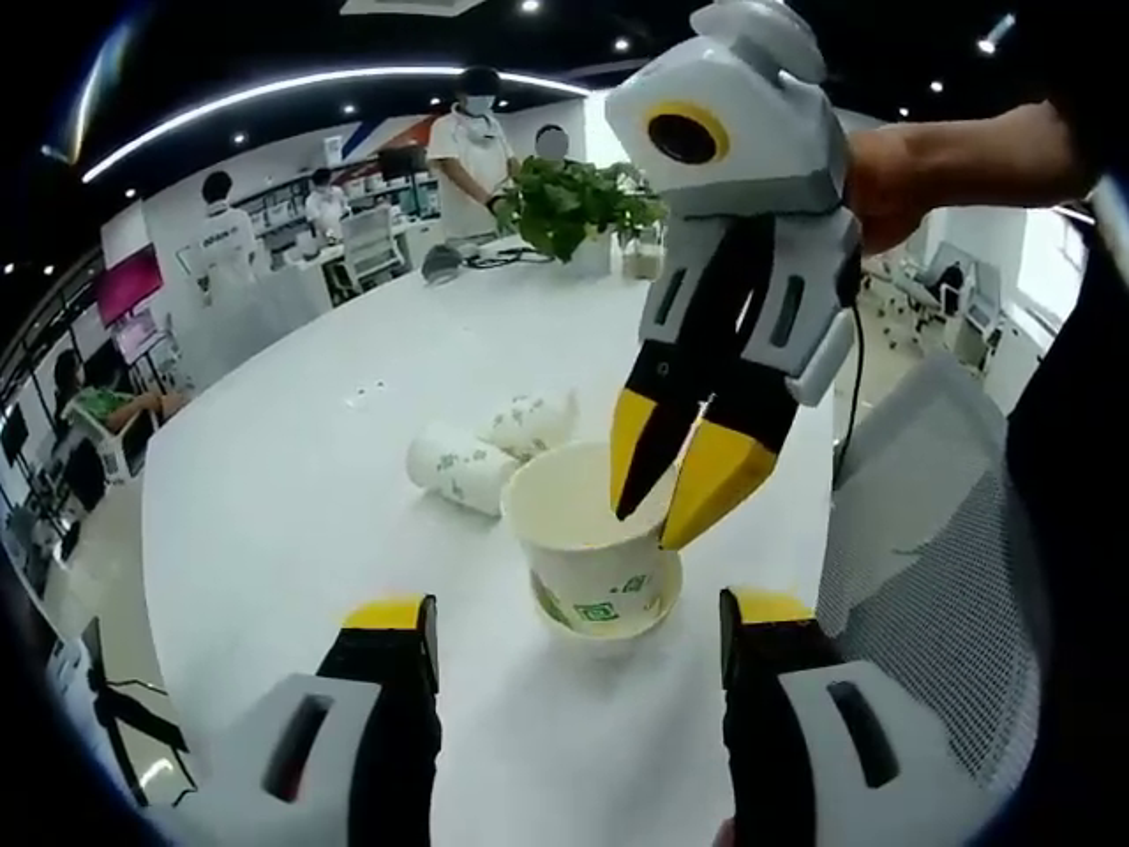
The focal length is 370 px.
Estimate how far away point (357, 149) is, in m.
3.681
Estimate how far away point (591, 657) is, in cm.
21.4
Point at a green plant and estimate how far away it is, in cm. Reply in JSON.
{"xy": [561, 203], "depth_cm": 66.0}
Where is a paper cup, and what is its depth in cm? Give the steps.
Pixel: (452, 466)
Endpoints: (446, 498), (472, 438)
Size in the image = √((472 - 446)² + (498 - 438)²) = 65 px
Physical size ≈ 5.5 cm
Depth = focal length × physical size / size in the image = 370 × 5.5 / 65 = 31.3 cm
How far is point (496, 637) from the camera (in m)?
0.227
